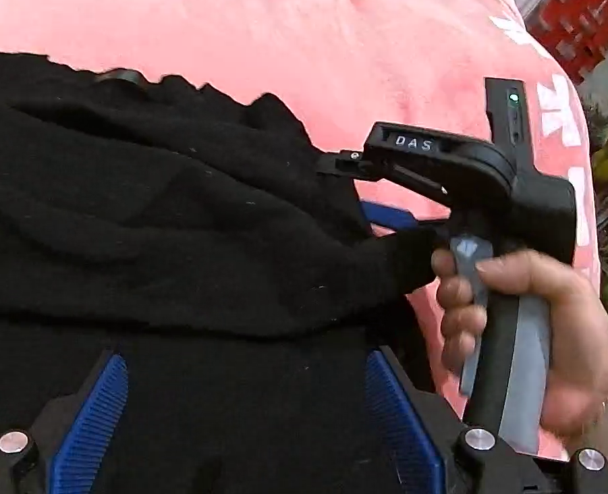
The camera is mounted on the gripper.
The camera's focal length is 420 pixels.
Q: Measure the straight-line distance from the pink blanket near (260, 21) to the black garment near (44, 216). Measure in inches. A rough figure will do. Spell it out.
A: Nineteen inches
Q: ok so the black garment near (44, 216) and the spot at (597, 131), which one is further away from the camera in this shot
A: The spot at (597, 131)
Q: please estimate depth for the pink blanket near (260, 21)
Measure in inches. A rough figure will do. Spell it out.
A: Twenty inches
